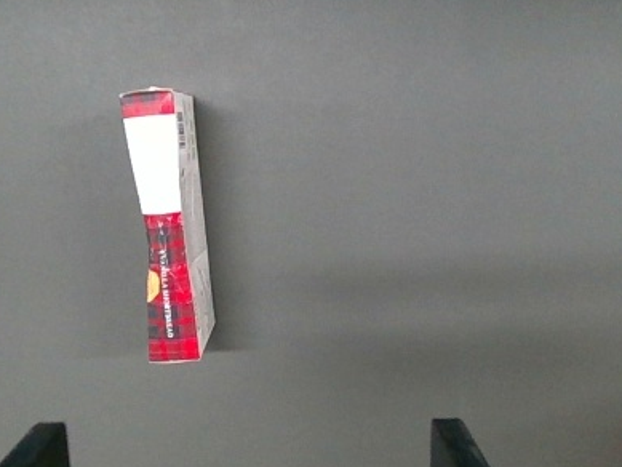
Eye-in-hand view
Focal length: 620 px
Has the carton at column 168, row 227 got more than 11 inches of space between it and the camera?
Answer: yes
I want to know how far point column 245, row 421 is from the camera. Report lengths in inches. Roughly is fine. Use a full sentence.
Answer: From the lens, point column 245, row 421 is about 23 inches away.
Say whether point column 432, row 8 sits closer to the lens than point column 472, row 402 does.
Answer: yes
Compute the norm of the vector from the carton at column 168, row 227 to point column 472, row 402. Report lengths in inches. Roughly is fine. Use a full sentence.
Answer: The distance separating the carton at column 168, row 227 and point column 472, row 402 is roughly 13 inches.
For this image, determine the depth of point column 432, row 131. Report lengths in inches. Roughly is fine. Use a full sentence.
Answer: Seen from the camera, point column 432, row 131 lies at a depth of 21 inches.
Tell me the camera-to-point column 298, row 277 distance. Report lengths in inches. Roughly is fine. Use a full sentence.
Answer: In this image, the depth of point column 298, row 277 is roughly 22 inches.
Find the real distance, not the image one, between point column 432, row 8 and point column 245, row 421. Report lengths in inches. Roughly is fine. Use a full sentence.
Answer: Between point column 432, row 8 and point column 245, row 421, the distance is 16 inches.
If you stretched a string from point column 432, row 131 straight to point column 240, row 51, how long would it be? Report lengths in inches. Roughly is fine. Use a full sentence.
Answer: Measured point to point, point column 432, row 131 and point column 240, row 51 are 7 inches apart.
